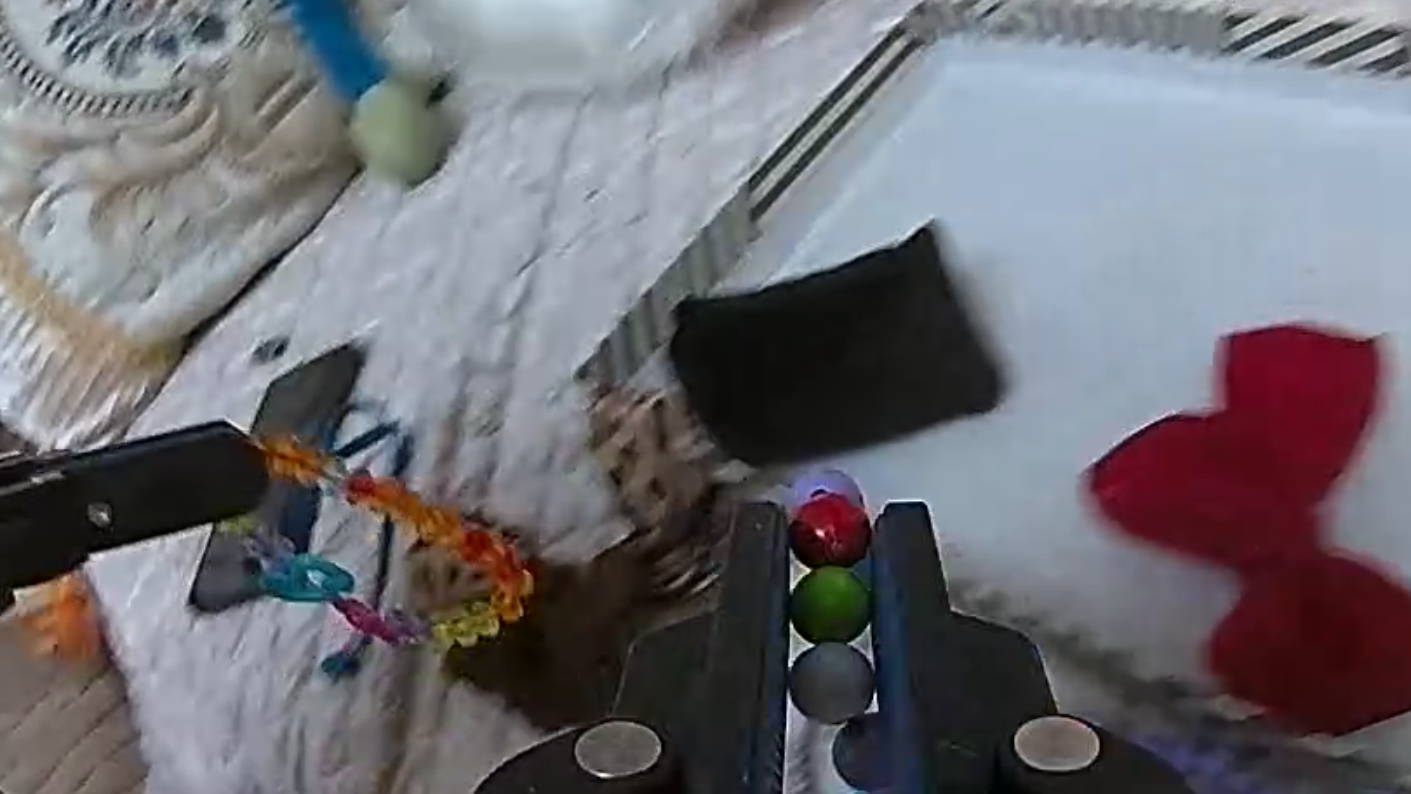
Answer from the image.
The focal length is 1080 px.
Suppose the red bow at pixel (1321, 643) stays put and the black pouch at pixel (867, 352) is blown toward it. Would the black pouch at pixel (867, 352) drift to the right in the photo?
yes
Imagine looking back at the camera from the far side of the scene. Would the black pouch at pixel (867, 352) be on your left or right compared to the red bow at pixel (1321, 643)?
right
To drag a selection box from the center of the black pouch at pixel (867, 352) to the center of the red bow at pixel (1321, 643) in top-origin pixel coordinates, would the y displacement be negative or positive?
positive
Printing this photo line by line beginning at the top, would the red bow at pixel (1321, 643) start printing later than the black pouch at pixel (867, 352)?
yes
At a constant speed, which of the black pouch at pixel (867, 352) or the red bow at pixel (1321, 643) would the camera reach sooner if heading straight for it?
the red bow
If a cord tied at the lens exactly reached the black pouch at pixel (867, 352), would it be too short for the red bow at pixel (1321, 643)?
no
